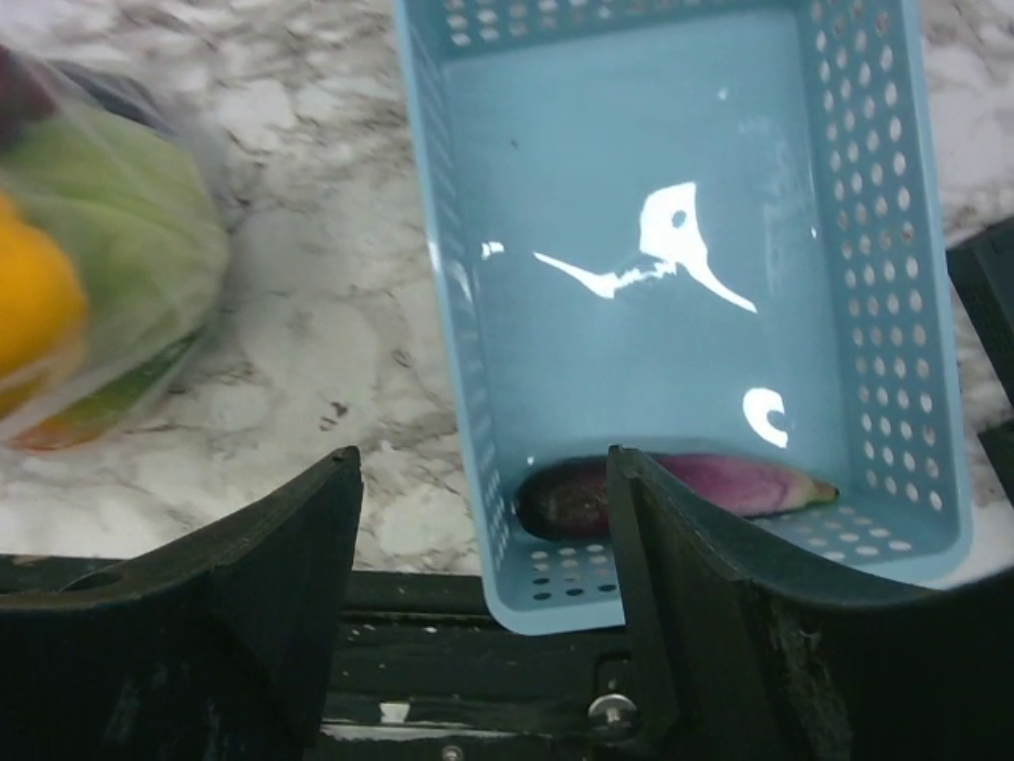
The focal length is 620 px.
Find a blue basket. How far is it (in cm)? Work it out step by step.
Location: (444, 286)
Opposite edges: (441, 321), (947, 265)
Size in pixels = sqrt((947 - 441)**2 + (321 - 265)**2) = 509 px
Physical size ~ 21.0 cm
Depth = focal length * physical size / size in pixels = 620 * 21.0 / 509 = 25.6 cm
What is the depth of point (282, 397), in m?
0.35
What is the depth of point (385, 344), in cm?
34.8
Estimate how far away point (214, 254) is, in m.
0.28
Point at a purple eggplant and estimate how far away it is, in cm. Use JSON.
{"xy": [742, 484], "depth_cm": 31.6}
